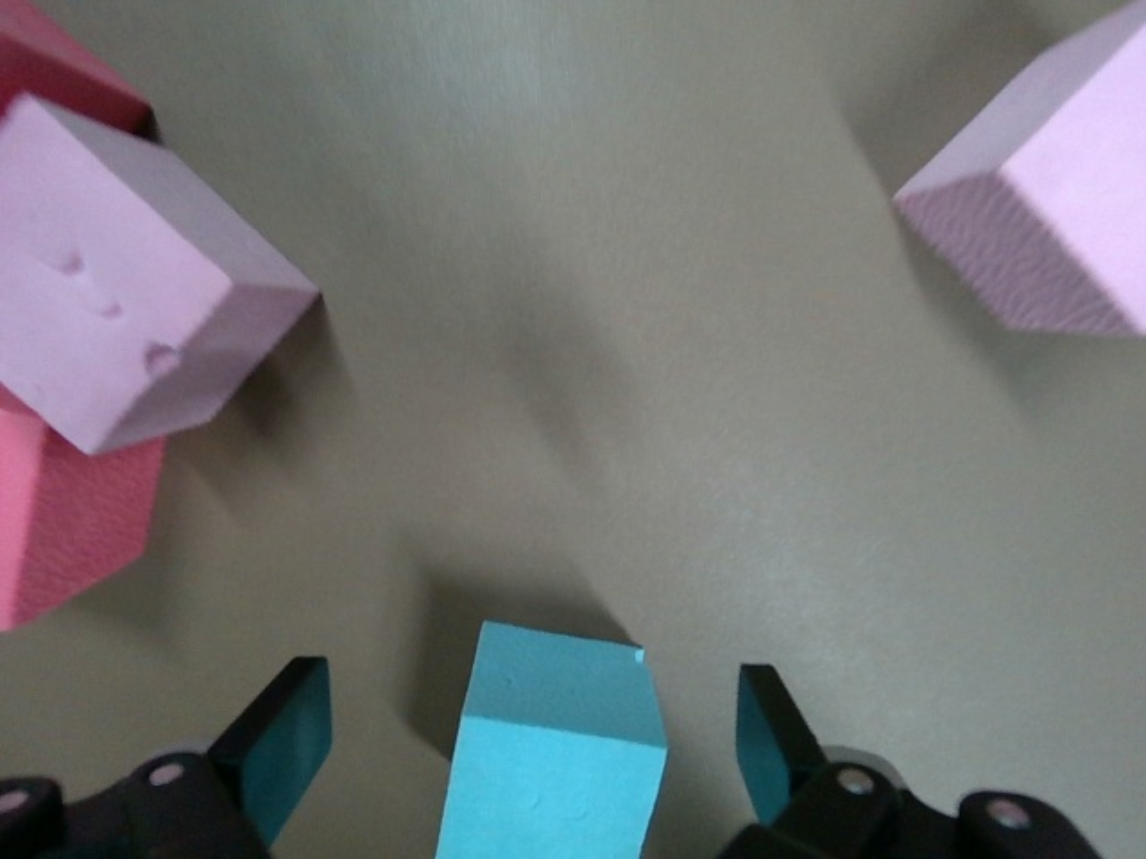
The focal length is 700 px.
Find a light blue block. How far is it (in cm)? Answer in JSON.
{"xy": [559, 761], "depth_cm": 19.4}
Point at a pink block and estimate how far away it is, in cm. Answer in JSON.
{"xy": [135, 269], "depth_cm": 16.7}
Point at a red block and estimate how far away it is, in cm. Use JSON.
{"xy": [54, 519], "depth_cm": 18.8}
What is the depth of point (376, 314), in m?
0.23
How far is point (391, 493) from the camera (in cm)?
23.8
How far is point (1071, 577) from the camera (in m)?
0.25
